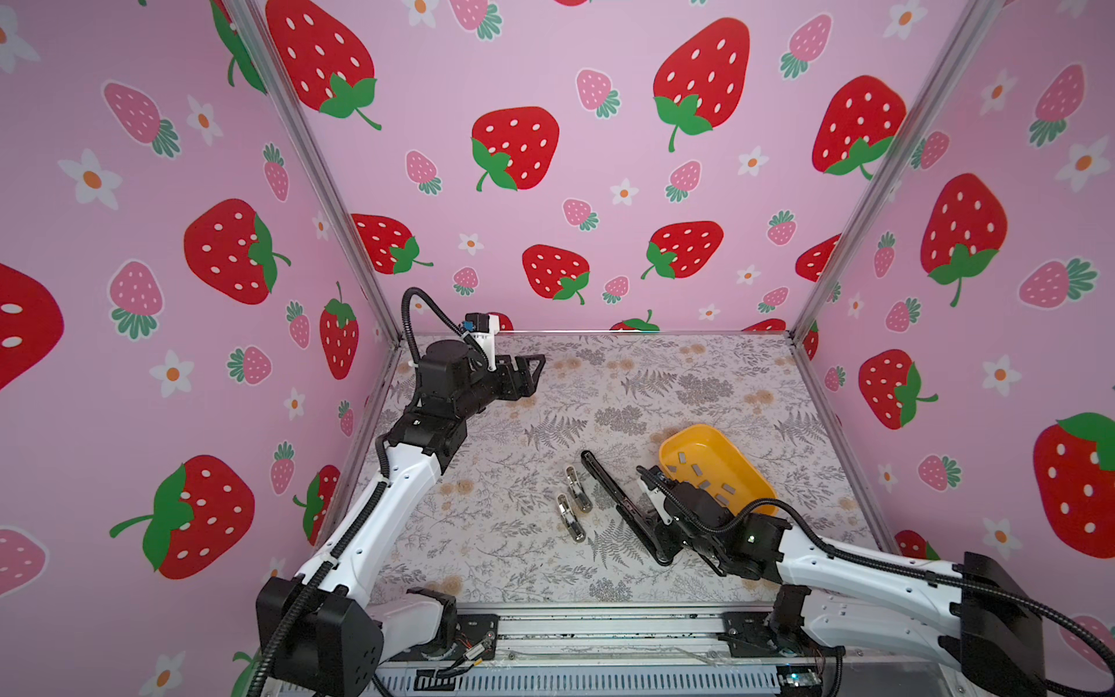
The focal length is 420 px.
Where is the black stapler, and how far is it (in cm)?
(626, 509), 88.2 cm
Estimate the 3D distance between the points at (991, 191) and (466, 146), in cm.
93.8
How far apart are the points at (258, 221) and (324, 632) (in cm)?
70.0
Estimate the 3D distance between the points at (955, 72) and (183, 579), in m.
1.490
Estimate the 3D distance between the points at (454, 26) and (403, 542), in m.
0.960
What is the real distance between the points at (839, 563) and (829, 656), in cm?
36.0
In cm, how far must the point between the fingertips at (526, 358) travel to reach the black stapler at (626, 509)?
38.3
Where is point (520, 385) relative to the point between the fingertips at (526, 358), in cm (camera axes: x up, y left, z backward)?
-4.6, 0.0, 8.0
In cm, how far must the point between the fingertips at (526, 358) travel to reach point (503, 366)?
11.2
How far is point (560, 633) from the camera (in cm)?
77.2
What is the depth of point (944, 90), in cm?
77.1
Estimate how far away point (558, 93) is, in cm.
80.8
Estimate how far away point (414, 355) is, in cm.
55.6
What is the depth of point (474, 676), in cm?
71.9
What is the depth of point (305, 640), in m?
0.421
